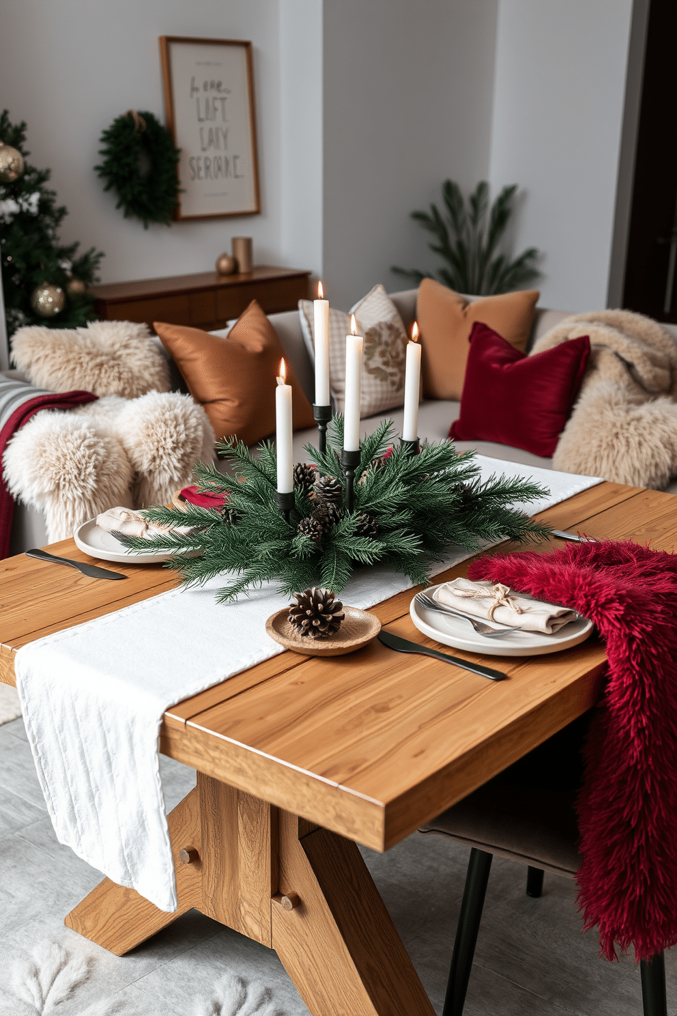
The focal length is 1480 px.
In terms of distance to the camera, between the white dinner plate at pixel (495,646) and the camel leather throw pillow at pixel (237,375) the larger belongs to the camel leather throw pillow.
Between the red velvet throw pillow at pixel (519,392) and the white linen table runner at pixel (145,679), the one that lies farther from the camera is the red velvet throw pillow.
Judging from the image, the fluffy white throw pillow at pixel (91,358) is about 42 centimeters long.
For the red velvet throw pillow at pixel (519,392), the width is 41 centimeters.
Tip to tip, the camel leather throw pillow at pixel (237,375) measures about 49 centimeters.
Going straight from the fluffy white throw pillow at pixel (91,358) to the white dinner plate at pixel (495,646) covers 203 centimeters.
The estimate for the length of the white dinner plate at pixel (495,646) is 26 centimeters.
